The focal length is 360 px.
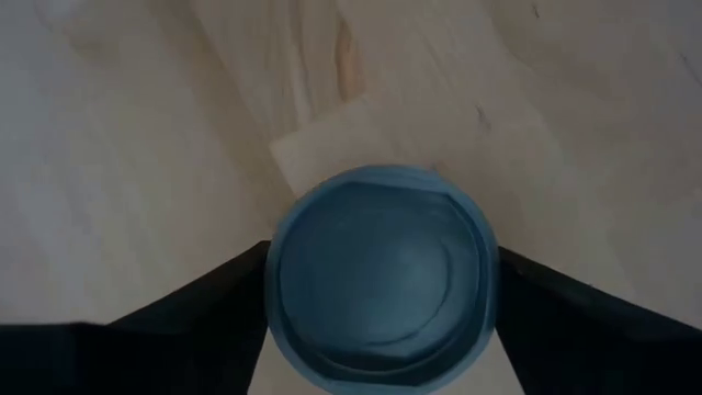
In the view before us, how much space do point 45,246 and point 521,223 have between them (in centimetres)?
17.4

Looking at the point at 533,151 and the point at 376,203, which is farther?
the point at 533,151

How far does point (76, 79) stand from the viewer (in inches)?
5.06

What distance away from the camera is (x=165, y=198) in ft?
0.421

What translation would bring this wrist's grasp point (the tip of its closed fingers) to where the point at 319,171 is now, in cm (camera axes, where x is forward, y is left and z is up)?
(1.7, 2.2, 3.0)

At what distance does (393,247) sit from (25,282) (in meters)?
0.138

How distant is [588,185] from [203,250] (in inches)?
5.51

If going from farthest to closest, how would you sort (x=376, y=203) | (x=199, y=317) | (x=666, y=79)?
1. (x=666, y=79)
2. (x=376, y=203)
3. (x=199, y=317)

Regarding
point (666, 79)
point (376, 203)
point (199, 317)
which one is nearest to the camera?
point (199, 317)

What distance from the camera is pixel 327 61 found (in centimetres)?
12.6

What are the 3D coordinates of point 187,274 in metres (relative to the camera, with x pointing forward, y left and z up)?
(0.129, 0.061, -0.027)

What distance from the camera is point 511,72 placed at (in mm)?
125

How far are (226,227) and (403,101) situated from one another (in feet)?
0.255

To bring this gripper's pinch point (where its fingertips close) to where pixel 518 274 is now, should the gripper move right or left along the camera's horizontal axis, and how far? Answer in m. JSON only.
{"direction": "right", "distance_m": 0.030}

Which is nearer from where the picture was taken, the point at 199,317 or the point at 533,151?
the point at 199,317

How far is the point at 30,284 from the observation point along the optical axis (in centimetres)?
13.0

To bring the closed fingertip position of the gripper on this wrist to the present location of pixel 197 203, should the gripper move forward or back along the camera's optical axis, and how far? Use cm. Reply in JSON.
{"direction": "forward", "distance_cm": 1.9}

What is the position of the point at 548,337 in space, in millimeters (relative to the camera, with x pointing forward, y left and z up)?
(75, -42, -29)

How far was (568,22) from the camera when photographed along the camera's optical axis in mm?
124

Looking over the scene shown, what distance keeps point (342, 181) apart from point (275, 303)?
0.119 feet

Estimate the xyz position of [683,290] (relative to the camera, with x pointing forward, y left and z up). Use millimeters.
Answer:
(125, -118, -32)

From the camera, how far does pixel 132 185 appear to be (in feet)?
0.422

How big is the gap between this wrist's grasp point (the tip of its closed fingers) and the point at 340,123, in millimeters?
52

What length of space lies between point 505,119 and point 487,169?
0.062 feet

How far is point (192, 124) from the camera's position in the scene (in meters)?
0.128

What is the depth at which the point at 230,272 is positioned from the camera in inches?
3.18
